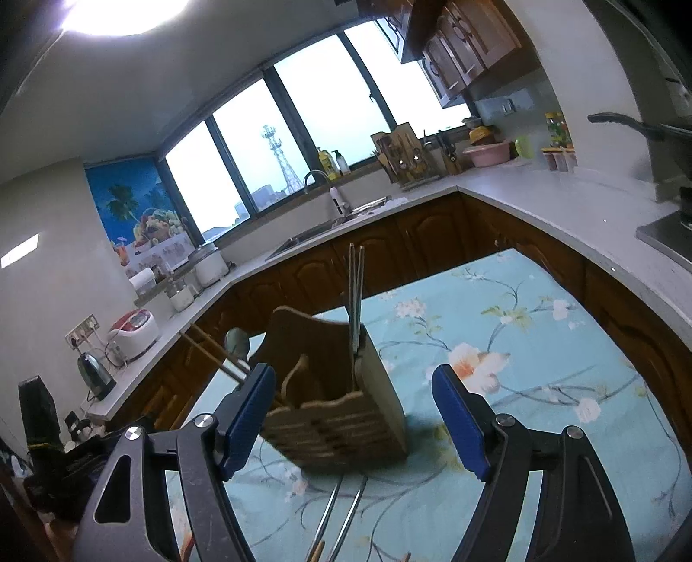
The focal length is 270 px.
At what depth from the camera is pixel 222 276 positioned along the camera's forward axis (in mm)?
1877

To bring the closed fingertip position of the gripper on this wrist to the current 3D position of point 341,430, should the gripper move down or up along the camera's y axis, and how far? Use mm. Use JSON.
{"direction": "down", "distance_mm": 93}

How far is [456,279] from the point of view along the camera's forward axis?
1.683 feet

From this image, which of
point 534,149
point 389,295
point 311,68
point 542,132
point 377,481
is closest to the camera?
point 377,481

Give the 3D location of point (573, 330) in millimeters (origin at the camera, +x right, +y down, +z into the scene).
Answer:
(295, 45, 260)

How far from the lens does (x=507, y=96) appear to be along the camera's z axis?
0.99m

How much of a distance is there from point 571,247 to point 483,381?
12.85 inches

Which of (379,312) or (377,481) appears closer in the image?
(377,481)

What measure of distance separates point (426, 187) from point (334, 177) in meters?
0.66

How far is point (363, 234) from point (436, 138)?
818mm

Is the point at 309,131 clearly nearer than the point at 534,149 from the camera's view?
No

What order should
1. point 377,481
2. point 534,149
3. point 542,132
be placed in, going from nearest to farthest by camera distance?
point 377,481 < point 534,149 < point 542,132

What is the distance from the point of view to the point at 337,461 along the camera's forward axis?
0.874 ft

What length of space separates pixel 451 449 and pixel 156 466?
263mm

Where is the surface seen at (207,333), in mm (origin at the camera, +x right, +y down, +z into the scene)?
(-766, 195, 1272)

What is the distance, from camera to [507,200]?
2.149 feet

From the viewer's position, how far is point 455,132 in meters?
1.44

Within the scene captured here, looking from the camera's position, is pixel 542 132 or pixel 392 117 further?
pixel 392 117

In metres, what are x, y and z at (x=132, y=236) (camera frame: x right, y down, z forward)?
(-1.689, -0.464, 1.512)

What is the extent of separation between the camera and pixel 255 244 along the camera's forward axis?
80.34 inches

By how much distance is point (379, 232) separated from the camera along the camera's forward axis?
4.324ft

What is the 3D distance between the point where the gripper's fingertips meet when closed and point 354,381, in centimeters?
8.9

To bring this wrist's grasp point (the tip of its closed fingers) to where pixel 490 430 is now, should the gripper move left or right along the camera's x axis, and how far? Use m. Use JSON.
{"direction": "right", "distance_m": 0.042}

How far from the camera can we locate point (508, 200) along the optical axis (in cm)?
64.8

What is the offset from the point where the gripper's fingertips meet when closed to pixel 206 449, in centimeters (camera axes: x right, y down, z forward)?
(-4.2, 0.7, -7.1)

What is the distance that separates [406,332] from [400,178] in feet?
4.38

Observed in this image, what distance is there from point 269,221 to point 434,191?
127.5cm
